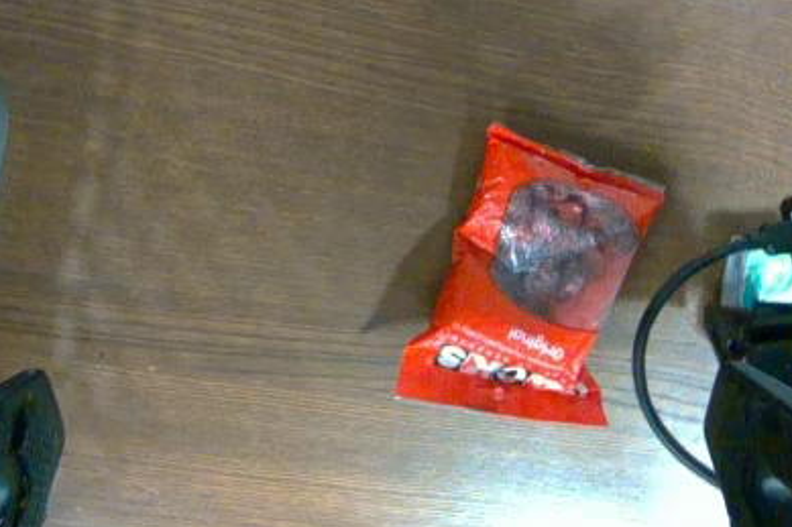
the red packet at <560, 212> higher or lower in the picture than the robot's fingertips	higher
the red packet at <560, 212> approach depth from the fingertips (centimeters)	25
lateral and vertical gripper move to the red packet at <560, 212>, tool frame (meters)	0.09 right; 0.11 down
